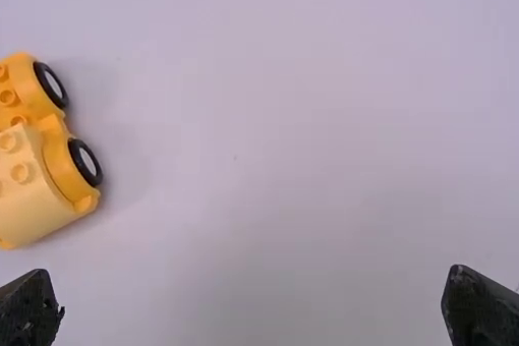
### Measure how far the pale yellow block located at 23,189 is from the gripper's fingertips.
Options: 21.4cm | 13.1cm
13.1cm

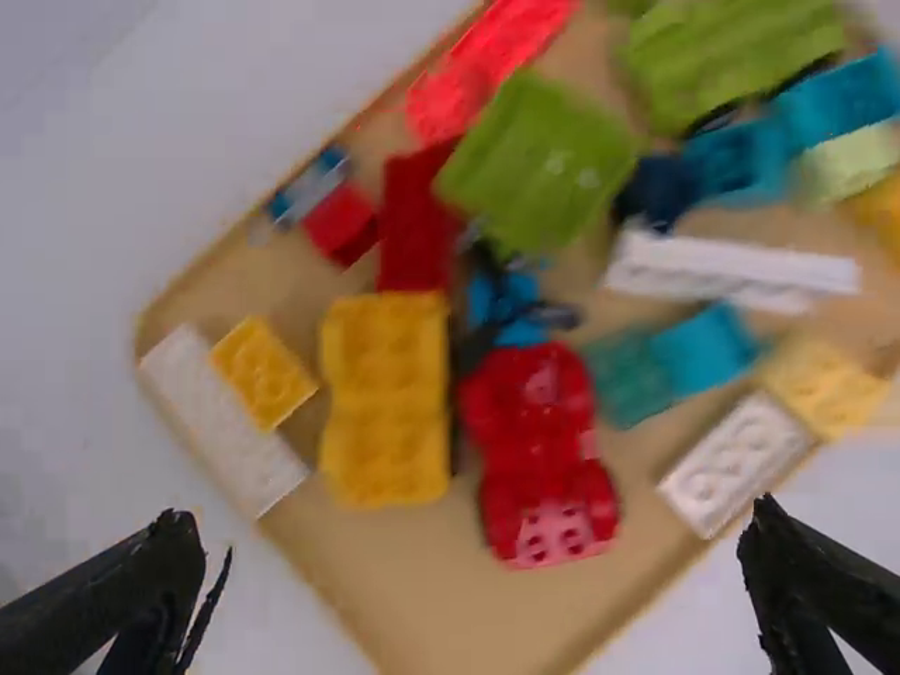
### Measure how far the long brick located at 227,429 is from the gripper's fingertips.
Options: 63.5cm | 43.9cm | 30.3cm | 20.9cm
20.9cm

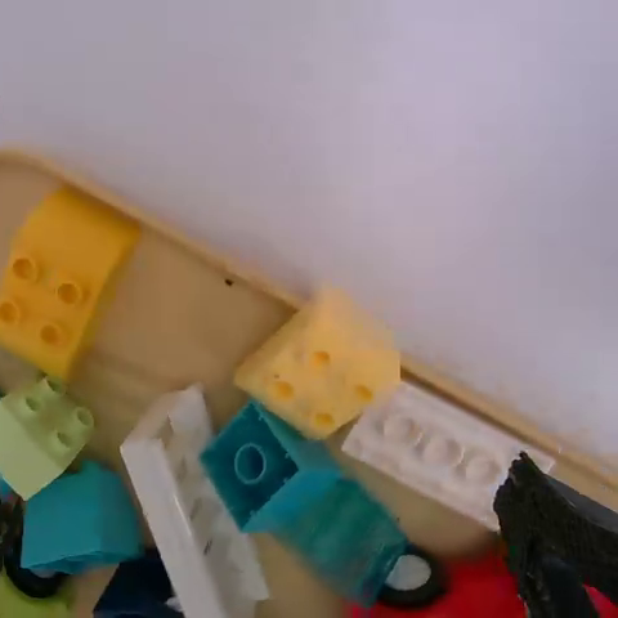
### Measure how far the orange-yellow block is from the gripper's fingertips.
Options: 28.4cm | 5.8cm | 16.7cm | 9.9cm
9.9cm

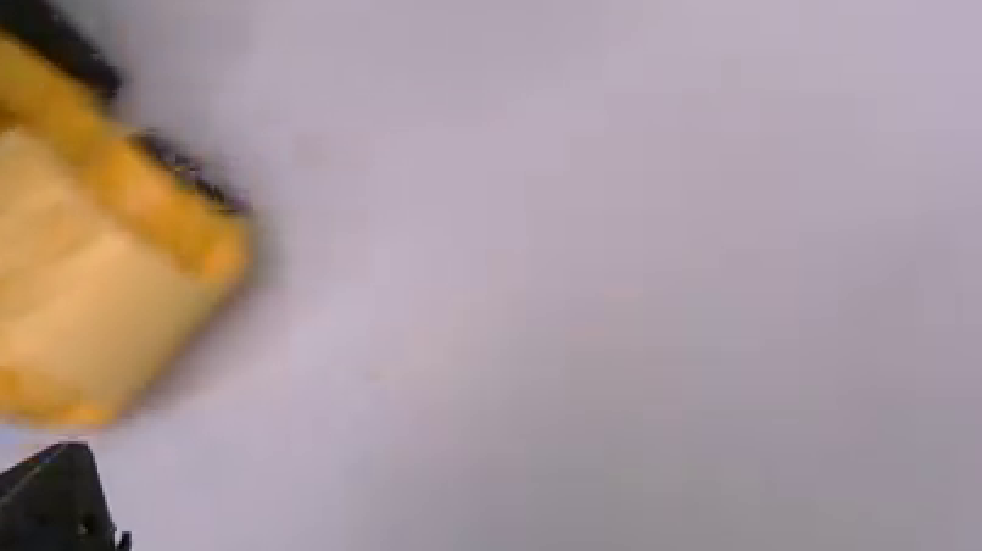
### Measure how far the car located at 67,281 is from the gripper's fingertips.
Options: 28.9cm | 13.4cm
13.4cm

